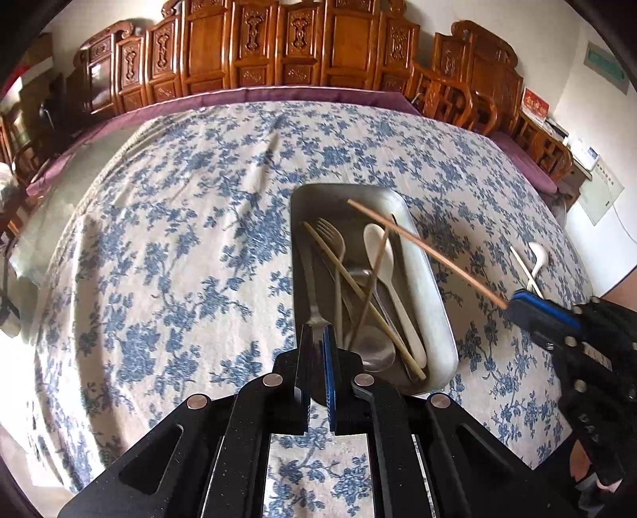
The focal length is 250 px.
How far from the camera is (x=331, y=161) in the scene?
365 mm

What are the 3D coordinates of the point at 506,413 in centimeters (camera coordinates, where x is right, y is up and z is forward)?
(20.9, -15.9, 17.6)

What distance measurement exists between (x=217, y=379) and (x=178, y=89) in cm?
137.9

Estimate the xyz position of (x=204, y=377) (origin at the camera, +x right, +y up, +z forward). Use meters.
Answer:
(-0.100, -0.094, 0.185)

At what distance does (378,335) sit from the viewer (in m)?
0.207

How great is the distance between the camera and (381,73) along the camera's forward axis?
90.3cm

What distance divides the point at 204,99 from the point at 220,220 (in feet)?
3.169

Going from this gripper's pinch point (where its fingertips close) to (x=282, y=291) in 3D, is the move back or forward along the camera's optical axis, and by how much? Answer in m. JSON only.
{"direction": "forward", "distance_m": 0.108}

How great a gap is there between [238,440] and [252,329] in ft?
0.547

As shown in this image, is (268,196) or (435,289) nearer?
(435,289)

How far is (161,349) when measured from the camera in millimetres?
192

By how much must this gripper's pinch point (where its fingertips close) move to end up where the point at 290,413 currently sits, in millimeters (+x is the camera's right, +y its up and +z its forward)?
(-9, -12, -59)

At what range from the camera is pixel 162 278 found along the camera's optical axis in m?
0.232

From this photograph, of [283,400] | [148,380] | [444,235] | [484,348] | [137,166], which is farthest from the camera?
[137,166]

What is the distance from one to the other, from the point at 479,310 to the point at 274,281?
24.0 centimetres

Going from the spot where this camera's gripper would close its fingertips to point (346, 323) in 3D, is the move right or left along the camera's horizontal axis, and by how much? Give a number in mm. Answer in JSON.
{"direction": "right", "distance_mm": 26}

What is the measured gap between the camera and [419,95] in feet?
2.864

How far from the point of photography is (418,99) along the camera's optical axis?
88.1 cm

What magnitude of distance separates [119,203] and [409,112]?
1.069m

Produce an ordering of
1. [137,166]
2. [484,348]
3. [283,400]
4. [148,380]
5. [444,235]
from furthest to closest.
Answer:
[137,166] > [444,235] > [484,348] > [148,380] > [283,400]

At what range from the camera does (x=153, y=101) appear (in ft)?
2.797

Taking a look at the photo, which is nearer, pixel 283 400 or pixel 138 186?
pixel 283 400

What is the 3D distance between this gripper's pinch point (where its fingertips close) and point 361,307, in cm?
10.5

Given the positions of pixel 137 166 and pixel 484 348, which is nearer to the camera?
pixel 484 348

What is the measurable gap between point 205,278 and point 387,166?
0.329 meters

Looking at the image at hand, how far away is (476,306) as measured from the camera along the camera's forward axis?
0.247 metres

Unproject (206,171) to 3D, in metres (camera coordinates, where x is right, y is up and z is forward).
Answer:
(-0.176, 0.157, 0.333)
